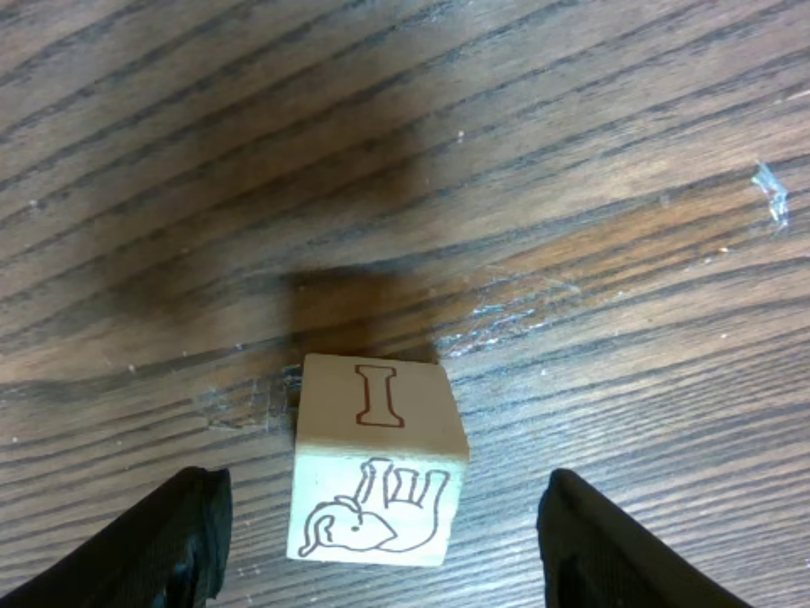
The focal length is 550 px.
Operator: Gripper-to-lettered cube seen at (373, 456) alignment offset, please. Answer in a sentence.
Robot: It needs 0.2 centimeters to the right and 0.8 centimeters up.
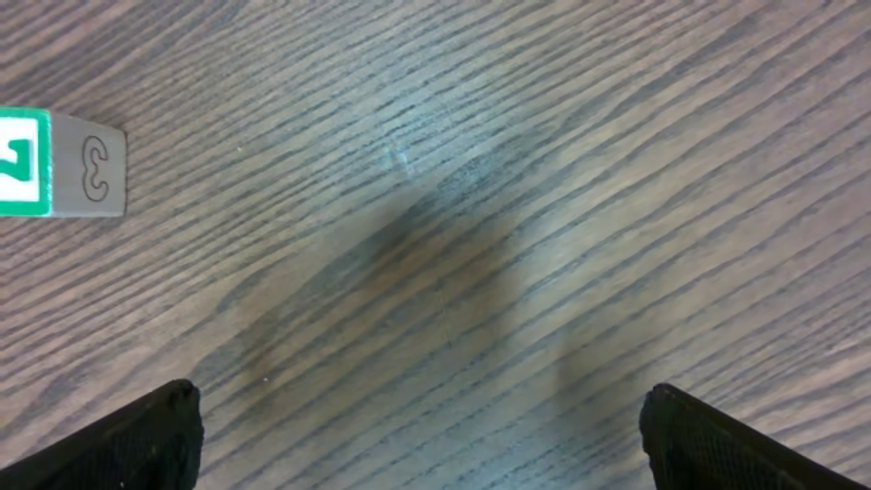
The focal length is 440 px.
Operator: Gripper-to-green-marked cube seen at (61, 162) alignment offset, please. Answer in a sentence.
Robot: It needs 10.6 centimeters to the left and 4.0 centimeters up.
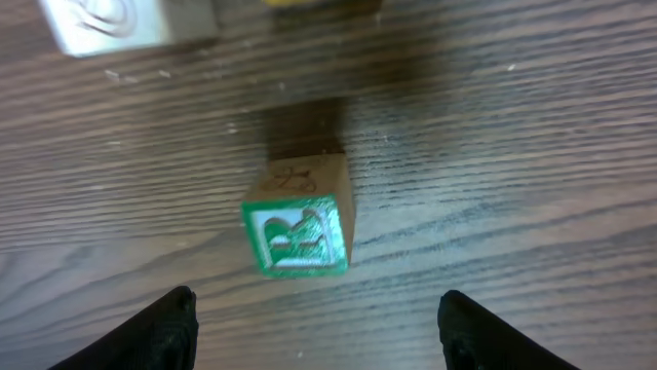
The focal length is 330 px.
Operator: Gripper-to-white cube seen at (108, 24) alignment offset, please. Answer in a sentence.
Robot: It needs 5.2 centimeters to the left and 7.3 centimeters up.
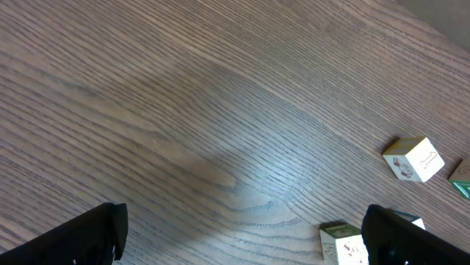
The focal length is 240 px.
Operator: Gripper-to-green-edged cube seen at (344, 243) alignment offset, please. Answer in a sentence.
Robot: It needs 9.0 centimeters to the right and 9.6 centimeters down.
